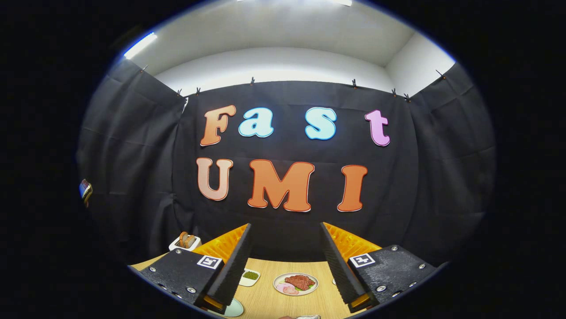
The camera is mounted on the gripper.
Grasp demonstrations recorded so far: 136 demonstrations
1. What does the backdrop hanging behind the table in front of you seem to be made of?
It seems to be made of dark fabric.
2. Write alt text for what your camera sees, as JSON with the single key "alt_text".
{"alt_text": "Fisheye view of a two-jawed gripper over a table with food-like items, facing a dark curtain with colourful letters."}
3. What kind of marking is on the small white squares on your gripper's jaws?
They carry black-and-white square patterns like fiducial tags.
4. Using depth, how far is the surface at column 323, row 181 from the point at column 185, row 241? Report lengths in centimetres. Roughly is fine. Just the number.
82
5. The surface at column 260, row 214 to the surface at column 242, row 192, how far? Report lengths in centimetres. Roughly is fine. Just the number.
19
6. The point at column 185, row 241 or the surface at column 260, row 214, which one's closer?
point at column 185, row 241
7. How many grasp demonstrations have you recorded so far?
136 grasp demonstrations have been recorded so far.
